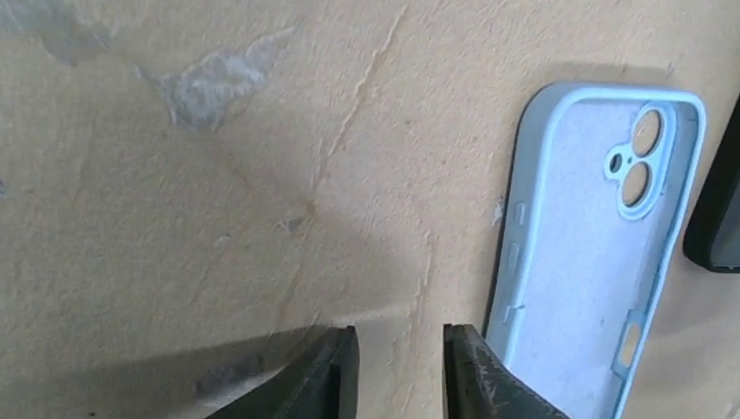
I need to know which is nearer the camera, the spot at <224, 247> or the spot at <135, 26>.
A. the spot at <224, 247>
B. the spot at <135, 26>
B
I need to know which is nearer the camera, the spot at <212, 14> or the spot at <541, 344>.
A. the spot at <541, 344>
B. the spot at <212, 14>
B
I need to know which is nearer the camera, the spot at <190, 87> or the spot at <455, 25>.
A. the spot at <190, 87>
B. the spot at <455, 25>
A
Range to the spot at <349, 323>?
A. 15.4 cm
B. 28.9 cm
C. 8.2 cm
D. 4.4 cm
A
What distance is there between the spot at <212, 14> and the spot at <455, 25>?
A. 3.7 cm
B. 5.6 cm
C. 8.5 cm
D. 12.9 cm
B
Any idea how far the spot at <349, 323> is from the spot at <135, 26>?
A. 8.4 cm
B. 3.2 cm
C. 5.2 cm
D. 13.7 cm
A
